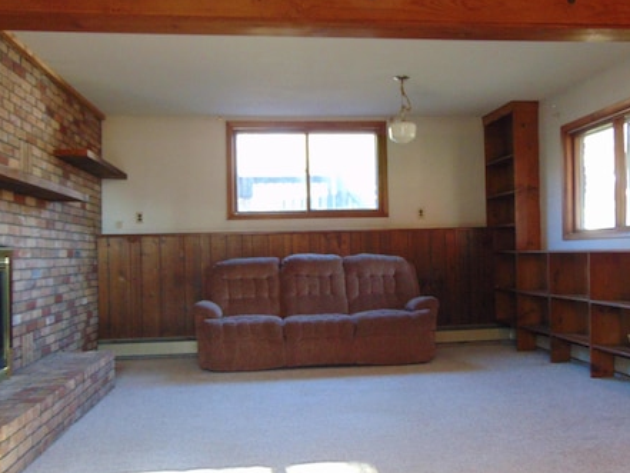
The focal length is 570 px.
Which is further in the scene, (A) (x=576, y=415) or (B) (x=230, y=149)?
(B) (x=230, y=149)

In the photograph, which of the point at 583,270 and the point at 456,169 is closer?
the point at 583,270

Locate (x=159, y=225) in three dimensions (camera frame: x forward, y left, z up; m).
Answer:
(5.97, 1.60, 0.12)

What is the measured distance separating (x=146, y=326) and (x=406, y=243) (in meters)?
2.78

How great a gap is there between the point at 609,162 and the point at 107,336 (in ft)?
16.0

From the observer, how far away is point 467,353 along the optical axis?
5.38 m

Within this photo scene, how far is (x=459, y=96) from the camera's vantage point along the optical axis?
17.4 feet

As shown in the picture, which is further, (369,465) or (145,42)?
(145,42)

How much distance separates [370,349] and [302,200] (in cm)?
189

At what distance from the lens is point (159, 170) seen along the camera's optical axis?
5988 mm

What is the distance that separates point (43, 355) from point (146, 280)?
5.43 feet

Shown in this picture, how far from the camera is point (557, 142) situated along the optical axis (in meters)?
5.16

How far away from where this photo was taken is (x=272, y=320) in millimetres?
4921

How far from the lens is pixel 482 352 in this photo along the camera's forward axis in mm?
5422

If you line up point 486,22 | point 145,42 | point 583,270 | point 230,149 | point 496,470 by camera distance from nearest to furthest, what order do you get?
point 496,470 → point 486,22 → point 145,42 → point 583,270 → point 230,149

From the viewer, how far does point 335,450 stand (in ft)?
9.31

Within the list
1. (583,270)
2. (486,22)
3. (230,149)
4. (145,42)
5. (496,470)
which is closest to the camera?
(496,470)

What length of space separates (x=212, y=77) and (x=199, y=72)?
6.5 inches

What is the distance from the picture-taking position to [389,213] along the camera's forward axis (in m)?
6.13

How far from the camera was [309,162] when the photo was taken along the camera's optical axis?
6106 mm

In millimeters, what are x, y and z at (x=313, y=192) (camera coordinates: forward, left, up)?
(6102, 11, 473)

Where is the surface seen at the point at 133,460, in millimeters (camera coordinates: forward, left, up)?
(2779, 867, -1074)

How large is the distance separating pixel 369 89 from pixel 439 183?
163 centimetres
